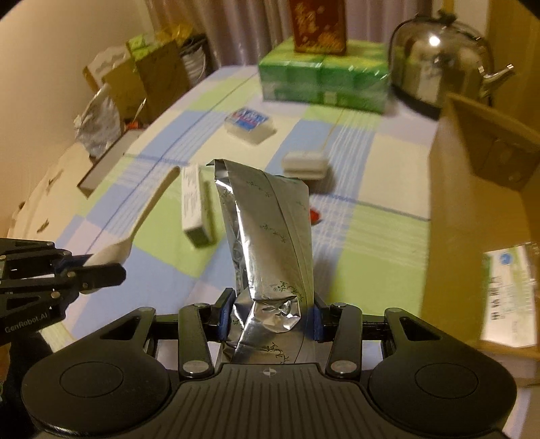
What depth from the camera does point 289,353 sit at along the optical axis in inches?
4.17

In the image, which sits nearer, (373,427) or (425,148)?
(373,427)

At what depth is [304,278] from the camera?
4.76 inches

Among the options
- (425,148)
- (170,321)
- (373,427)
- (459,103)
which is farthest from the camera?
(425,148)

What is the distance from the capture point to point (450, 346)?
58mm

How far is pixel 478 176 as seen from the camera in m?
0.316

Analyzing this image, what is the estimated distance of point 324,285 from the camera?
261mm

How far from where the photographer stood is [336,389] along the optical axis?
0.051 metres

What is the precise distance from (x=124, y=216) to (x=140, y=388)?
0.383 m

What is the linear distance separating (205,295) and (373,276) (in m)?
0.184

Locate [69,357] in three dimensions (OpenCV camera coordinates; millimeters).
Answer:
(-54, 32, 50)

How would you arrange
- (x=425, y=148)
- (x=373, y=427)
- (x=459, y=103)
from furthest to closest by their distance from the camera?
(x=425, y=148)
(x=459, y=103)
(x=373, y=427)

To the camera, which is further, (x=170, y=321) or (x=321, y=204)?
(x=321, y=204)

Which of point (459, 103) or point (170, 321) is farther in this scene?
point (459, 103)

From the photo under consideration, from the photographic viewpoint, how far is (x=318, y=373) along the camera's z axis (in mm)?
58

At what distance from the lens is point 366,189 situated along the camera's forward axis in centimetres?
31.5

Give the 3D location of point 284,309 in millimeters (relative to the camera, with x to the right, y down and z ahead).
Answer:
(8, 30, 110)

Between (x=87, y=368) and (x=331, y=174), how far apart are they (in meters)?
0.341

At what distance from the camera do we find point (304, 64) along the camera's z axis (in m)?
0.356

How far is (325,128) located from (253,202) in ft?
1.074

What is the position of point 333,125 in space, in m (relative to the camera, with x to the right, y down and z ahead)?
(0.113, -0.194, 0.391)

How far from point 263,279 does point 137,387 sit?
73 millimetres

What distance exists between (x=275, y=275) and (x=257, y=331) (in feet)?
0.086
